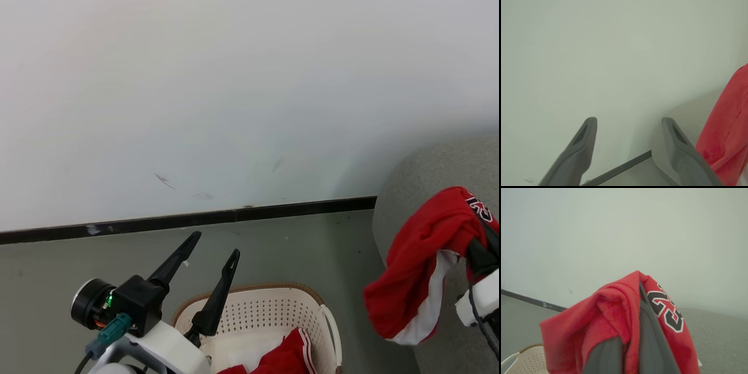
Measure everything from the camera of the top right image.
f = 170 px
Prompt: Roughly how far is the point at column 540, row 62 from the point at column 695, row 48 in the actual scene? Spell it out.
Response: twenty-six inches

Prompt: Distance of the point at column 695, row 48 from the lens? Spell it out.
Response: thirty inches

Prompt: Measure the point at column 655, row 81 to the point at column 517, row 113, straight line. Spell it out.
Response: twenty inches

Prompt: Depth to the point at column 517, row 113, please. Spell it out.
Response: eighteen inches

